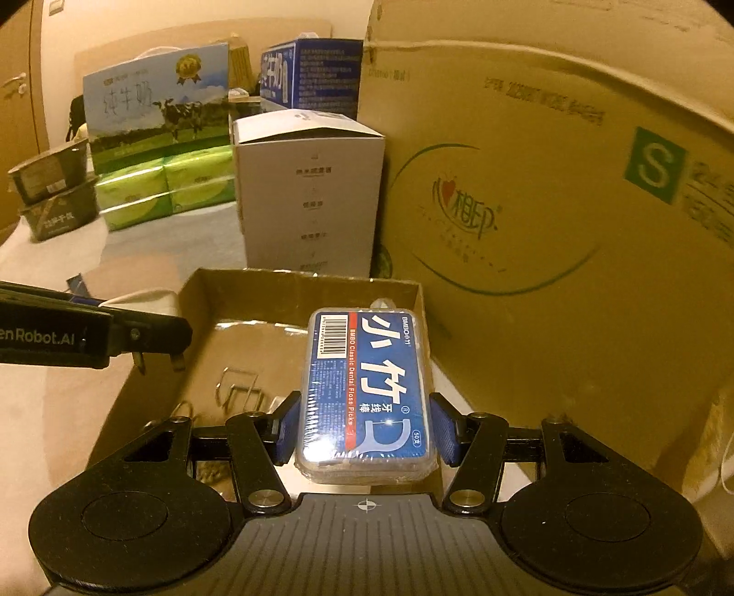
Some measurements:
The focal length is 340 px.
What's the camera depth reading for the spot at pixel (252, 85)?
[a] 126 millimetres
[b] 269 millimetres
[c] 1221 millimetres
[d] 573 millimetres
=> c
What's the camera depth reading for the spot at pixel (356, 251)?
[a] 166 millimetres
[b] 351 millimetres
=> b
What's the camera depth reading for the spot at pixel (461, 482)?
[a] 63 millimetres
[b] 33 millimetres
[c] 234 millimetres
[d] 121 millimetres
=> a
What's the camera depth reading for the spot at pixel (303, 195)?
[a] 80 millimetres
[b] 188 millimetres
[c] 123 millimetres
[d] 289 millimetres
=> d
What's the camera depth reading for the spot at pixel (425, 81)?
[a] 218 millimetres
[b] 335 millimetres
=> a
What's the camera depth reading for the spot at pixel (418, 410)?
[a] 193 millimetres
[b] 45 millimetres
[c] 119 millimetres
[d] 74 millimetres
=> c
I'd like the distance from the camera to the spot at pixel (588, 143).
[a] 373 millimetres
[b] 219 millimetres
[c] 129 millimetres
[d] 75 millimetres
=> c
